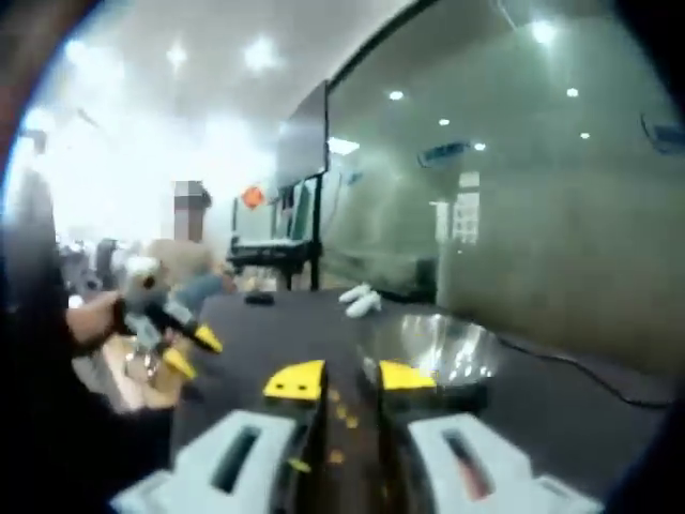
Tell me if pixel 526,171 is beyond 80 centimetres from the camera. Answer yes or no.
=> No.
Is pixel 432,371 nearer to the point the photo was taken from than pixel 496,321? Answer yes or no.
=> Yes.
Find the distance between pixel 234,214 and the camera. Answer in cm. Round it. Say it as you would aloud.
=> Three hundred twelve centimetres.
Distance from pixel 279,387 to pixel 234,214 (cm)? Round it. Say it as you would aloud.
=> Three hundred sixty centimetres.
